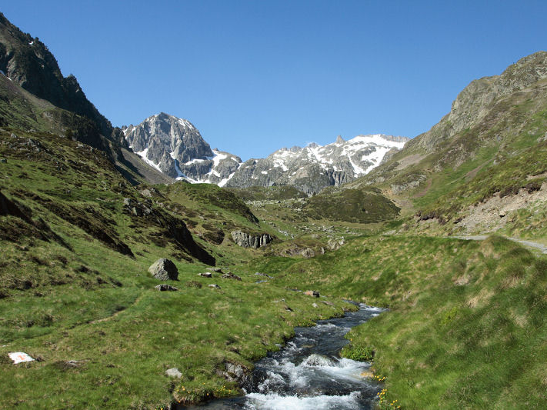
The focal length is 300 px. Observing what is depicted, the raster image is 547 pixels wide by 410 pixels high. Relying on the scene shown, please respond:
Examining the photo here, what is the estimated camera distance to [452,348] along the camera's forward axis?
16880mm

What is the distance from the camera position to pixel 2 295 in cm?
2420

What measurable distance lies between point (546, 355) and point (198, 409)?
17.0m

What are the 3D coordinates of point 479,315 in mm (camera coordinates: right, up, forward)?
(12069, -6490, 17310)

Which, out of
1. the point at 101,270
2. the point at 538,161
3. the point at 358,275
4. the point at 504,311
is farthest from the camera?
the point at 538,161

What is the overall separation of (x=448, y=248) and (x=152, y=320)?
1400 inches

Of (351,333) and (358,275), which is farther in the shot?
(358,275)

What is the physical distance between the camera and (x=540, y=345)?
12476 mm

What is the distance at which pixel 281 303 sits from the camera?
4203 centimetres

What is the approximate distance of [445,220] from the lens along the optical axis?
77.9 m

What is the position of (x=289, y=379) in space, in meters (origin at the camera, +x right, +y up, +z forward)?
(1.17, -12.25, 21.26)

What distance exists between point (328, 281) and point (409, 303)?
108ft

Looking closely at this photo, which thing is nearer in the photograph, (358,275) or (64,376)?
(64,376)

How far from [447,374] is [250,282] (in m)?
48.2

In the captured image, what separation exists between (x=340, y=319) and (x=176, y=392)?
25032mm

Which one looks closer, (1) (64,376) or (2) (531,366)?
(2) (531,366)

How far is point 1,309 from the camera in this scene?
74.8 feet

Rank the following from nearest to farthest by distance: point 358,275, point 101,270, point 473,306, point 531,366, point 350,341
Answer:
1. point 531,366
2. point 473,306
3. point 350,341
4. point 101,270
5. point 358,275

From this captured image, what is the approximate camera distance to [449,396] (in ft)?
45.3

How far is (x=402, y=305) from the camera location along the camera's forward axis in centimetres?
2717

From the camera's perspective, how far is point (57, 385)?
53.7 ft

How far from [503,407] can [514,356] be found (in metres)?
2.78

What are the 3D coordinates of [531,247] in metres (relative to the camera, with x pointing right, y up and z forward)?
(23.09, -3.81, 26.34)
